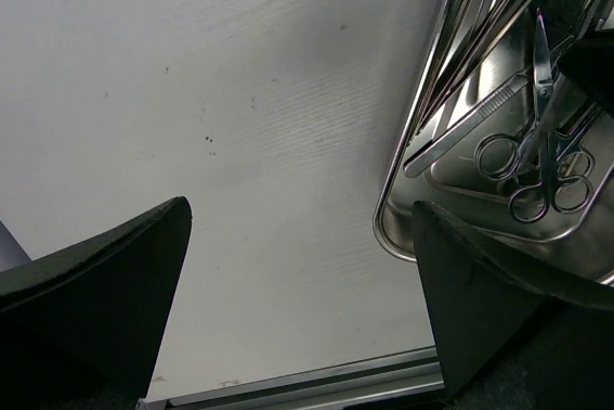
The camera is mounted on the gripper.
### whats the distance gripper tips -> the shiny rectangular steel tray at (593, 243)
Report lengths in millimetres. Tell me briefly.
The separation between the fingertips and the shiny rectangular steel tray at (593, 243) measures 228 millimetres.

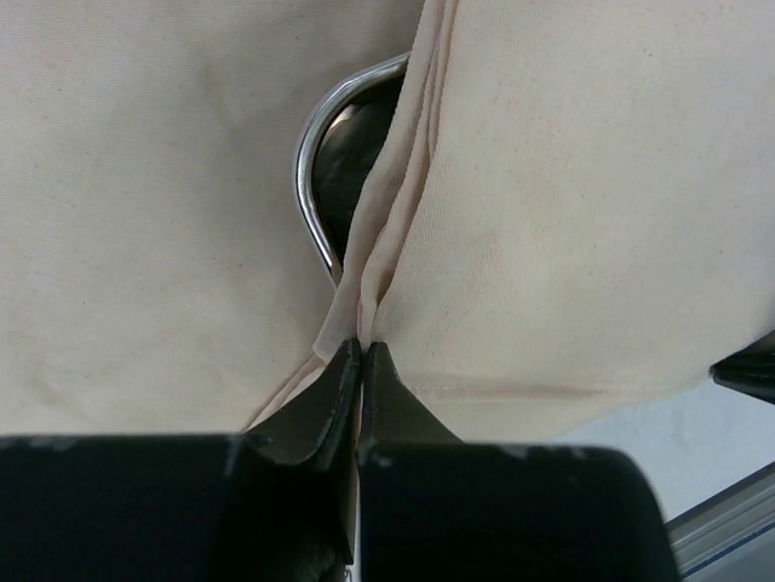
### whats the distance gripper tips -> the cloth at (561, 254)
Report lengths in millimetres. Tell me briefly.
The separation between the fingertips and the cloth at (561, 254) measures 74 millimetres.

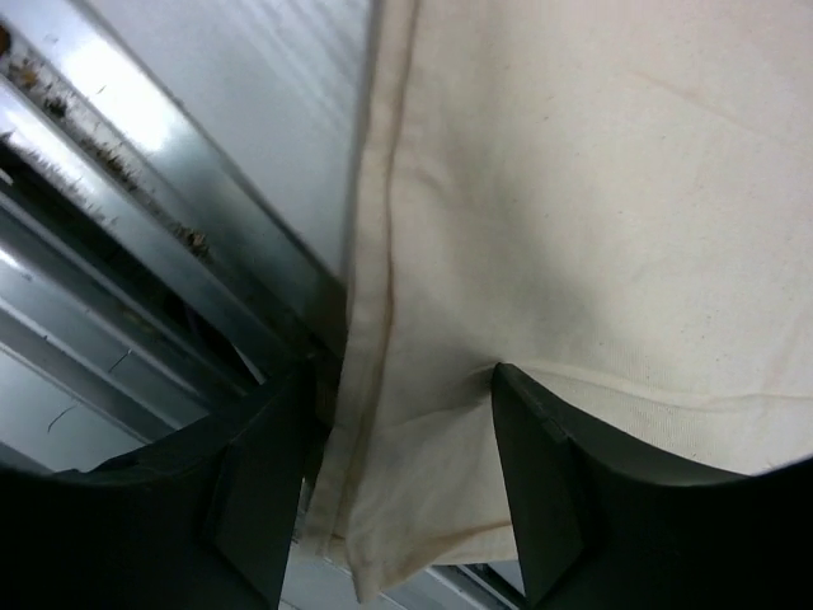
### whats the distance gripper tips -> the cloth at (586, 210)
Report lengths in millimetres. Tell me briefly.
The separation between the fingertips and the cloth at (586, 210) measures 70 millimetres.

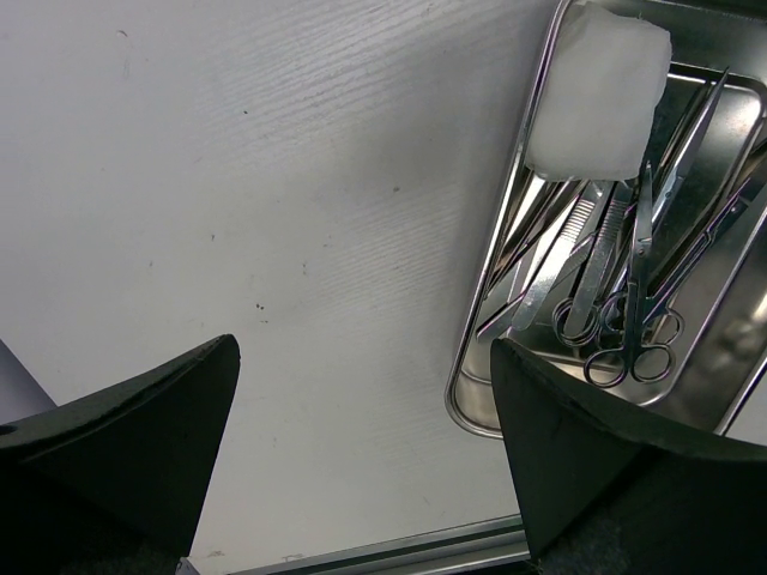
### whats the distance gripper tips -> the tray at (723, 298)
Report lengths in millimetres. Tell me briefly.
The separation between the fingertips and the tray at (723, 298) measures 227 millimetres.

